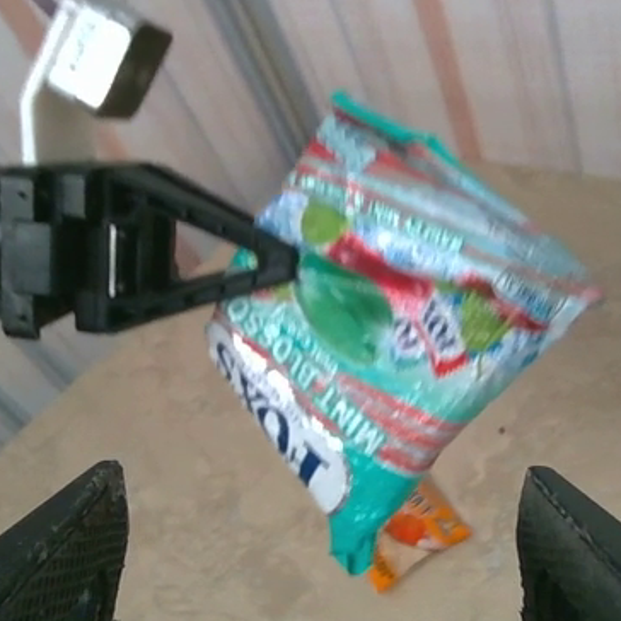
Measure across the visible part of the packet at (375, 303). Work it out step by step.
Actual size ≈ 12.8 cm
Opposite edges: (266, 433), (478, 181)
Size in the image = sqrt((478 - 266)^2 + (433 - 181)^2) = 329 px
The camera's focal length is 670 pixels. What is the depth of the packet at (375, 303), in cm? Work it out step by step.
Distance = focal length * actual size / size in the image = 670 * 12.8 / 329 = 26.1 cm
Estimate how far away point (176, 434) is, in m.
0.669
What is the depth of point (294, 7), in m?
0.853
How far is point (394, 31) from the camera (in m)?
0.763
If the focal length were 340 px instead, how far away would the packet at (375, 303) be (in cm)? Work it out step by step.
Distance = focal length * actual size / size in the image = 340 * 12.8 / 329 = 13.2 cm
